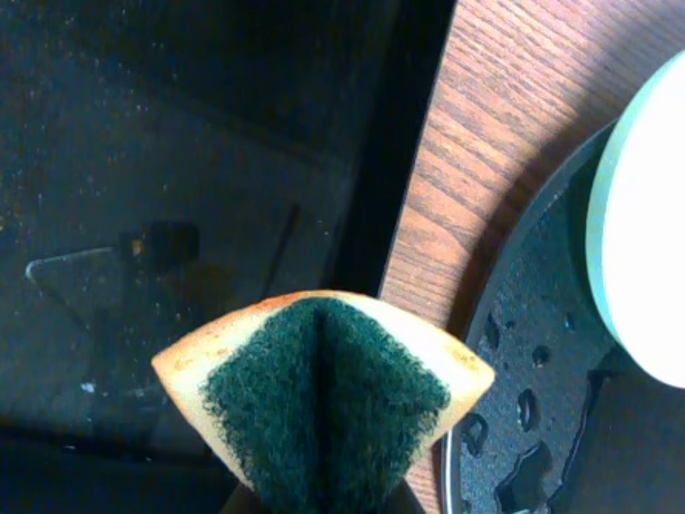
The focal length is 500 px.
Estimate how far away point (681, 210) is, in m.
0.265
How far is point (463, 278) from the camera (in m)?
0.245
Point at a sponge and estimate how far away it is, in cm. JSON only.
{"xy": [321, 385], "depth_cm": 7.4}
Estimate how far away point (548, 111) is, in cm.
25.5
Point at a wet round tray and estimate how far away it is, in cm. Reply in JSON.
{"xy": [605, 463], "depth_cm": 27.3}
